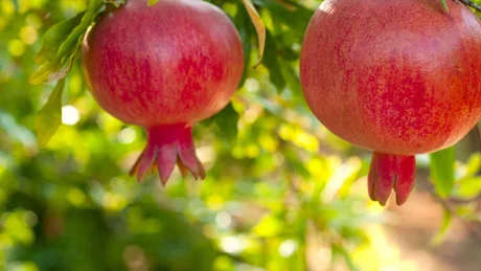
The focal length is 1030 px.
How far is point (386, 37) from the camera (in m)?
0.47
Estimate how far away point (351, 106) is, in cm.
47.7
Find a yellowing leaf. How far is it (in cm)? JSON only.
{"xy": [248, 8], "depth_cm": 50.4}
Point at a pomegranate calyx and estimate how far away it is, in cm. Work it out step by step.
Location: (168, 153)
Edge pixels: (131, 168), (193, 147)
Size in pixels = √((193 - 131)² + (168 - 147)²) = 65 px
Actual size ≈ 3.8 cm
Distance = focal length · actual size / size in pixels = 1030 · 3.8 / 65 = 60.2 cm
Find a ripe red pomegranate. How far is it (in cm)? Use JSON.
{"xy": [396, 74], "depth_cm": 46.7}
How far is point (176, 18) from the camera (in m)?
0.55
